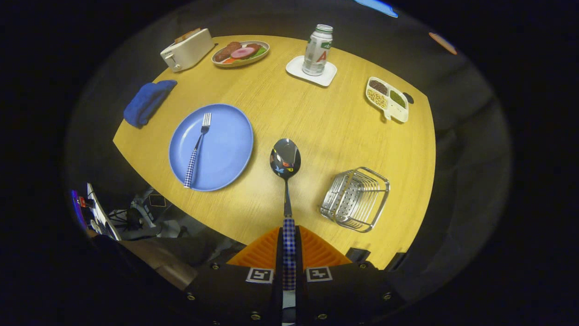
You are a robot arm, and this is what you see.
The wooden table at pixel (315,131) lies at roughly 13.0 inches from the camera.
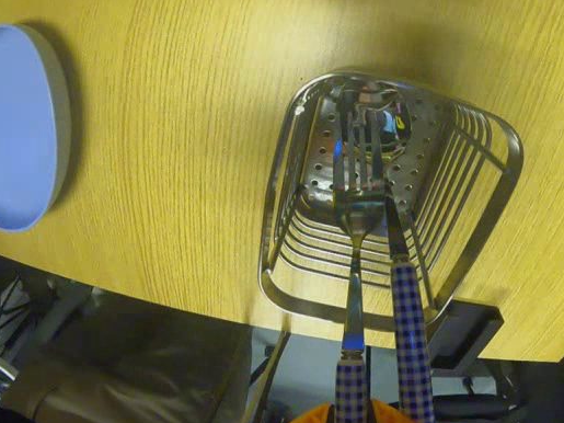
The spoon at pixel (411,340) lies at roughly 4.7 inches from the camera.
